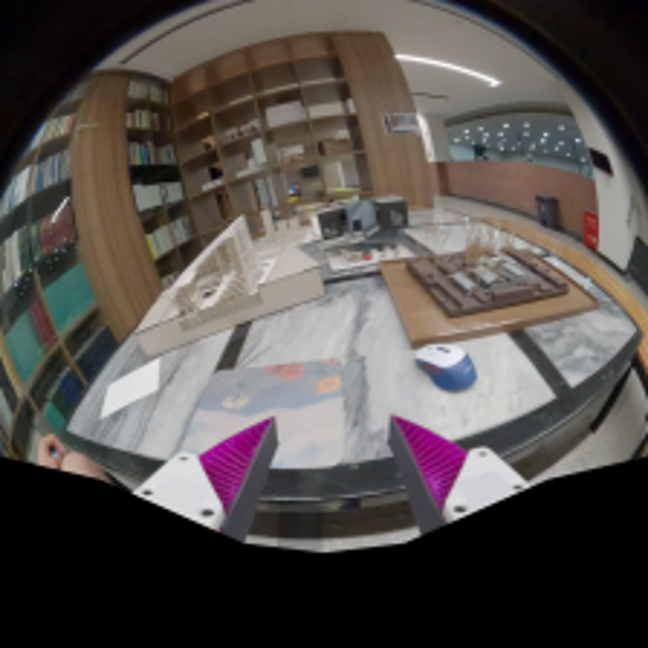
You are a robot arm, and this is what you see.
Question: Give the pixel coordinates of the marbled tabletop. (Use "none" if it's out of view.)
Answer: <293, 328>

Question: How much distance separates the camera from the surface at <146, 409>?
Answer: 15.9 inches

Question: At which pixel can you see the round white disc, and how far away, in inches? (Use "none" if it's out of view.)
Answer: none

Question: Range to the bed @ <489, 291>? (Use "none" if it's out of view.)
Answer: none

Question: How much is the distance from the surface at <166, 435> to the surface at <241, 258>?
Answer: 16.8 inches

